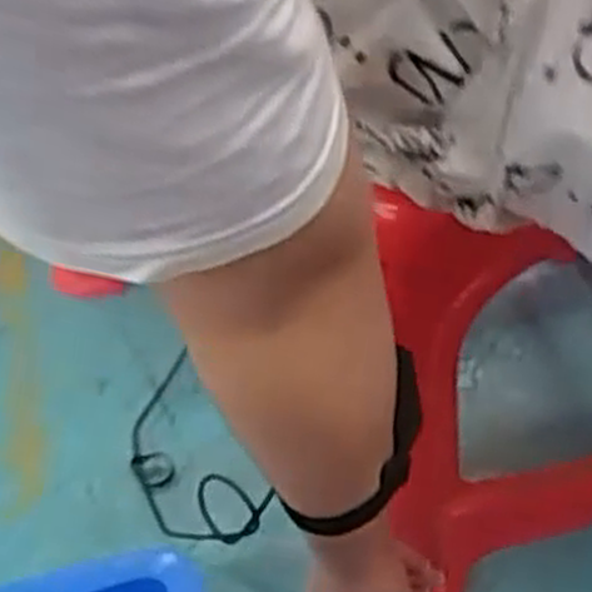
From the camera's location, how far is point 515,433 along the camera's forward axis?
0.987 meters

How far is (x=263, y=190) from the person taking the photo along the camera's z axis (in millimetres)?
329

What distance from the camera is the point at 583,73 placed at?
39.8 centimetres

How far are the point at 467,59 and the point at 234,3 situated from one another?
0.628ft

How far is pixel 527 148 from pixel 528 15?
2.04 inches

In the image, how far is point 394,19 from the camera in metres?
0.431

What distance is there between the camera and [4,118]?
11.10 inches

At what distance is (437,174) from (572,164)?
0.068 metres

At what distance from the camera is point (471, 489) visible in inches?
28.97

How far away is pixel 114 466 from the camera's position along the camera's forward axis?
98.0 cm

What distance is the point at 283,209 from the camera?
34.5 cm

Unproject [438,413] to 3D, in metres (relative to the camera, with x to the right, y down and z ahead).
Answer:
(0.095, 0.078, 0.666)

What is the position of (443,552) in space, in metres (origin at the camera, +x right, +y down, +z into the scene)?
(0.115, 0.201, 0.765)

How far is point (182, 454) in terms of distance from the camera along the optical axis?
96.5cm

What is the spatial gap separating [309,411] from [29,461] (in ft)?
2.032

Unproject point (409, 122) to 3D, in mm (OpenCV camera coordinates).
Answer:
(52, -76, 458)
